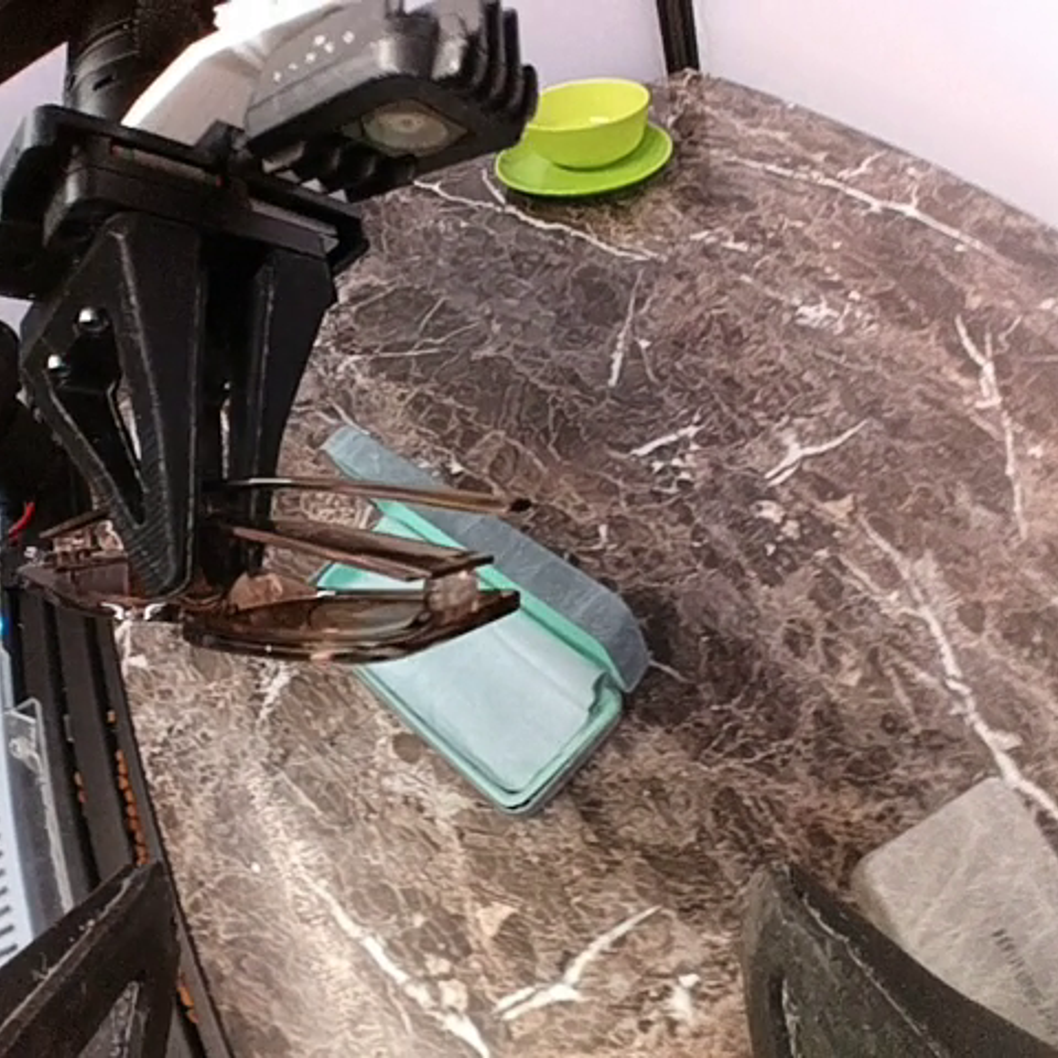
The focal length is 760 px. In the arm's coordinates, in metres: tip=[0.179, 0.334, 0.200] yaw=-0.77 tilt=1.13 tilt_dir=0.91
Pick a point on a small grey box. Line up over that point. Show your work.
Small grey box: at (968, 891)
Going straight down, the gripper lands at: (581, 990)
Offset right in the image: about 0.137 m
Offset up in the image: about 0.008 m
Image right, in the arm's axes = (cos(yaw), sin(yaw)) = (cos(-0.77), sin(-0.77)) = (0.718, -0.696)
Image up, in the arm's axes = (-sin(yaw), cos(yaw)) = (0.696, 0.718)
Move = offset right * image right + offset up * image up = 0.137 * (0.718, -0.696) + 0.008 * (0.696, 0.718) = (0.104, -0.090) m
Target = tip + move = (0.179, 0.334) + (0.104, -0.090) = (0.283, 0.244) m
Length of the move = sqrt(0.104^2 + (-0.090)^2) = 0.138 m
Lined up already (within 0.02 m)? 0.138 >= 0.02, so no
